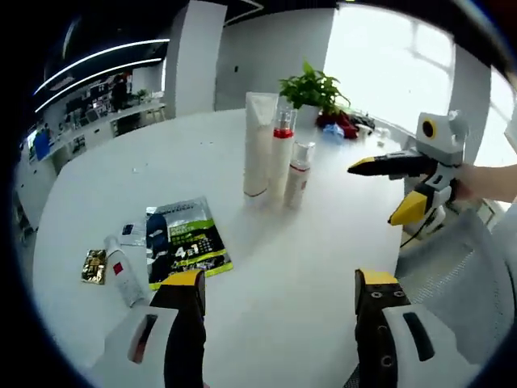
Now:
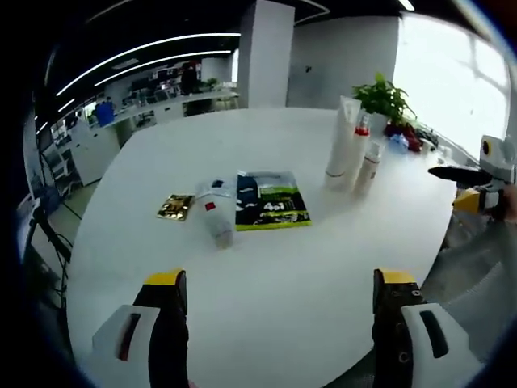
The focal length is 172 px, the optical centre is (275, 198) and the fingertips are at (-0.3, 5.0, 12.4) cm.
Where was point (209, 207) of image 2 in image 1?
[117, 269]
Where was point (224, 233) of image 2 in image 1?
[137, 301]
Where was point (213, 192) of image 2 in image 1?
[123, 243]
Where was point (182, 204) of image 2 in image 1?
[99, 263]
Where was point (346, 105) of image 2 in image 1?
[257, 103]
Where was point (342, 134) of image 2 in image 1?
[257, 141]
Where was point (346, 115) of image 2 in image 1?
[258, 116]
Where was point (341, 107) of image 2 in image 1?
[249, 107]
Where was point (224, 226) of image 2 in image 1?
[134, 294]
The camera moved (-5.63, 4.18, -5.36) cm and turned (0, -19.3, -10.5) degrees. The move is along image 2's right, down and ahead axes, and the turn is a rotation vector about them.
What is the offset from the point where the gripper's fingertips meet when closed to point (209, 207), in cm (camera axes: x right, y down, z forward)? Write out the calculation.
In image 1: (117, 269)
Lens distortion: too large to triangulate
Estimated depth: about 23.8 cm
Right of the camera: about -9.7 cm
Down from the camera: about 1.2 cm
Offset = (right, down, depth) - fingertips = (-9.7, 1.2, 23.8) - (-0.3, 5.0, 12.4) = (-9.4, -3.8, 11.4) cm
Between the fingers? no
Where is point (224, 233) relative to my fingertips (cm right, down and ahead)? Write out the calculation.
In image 1: (137, 301)
Lens distortion: too large to triangulate
Estimated depth: about 21.3 cm
Right of the camera: about -6.6 cm
Down from the camera: about 4.4 cm
Offset = (right, down, depth) - fingertips = (-6.6, 4.4, 21.3) - (-0.3, 5.0, 12.4) = (-6.3, -0.6, 8.9) cm
Between the fingers? no
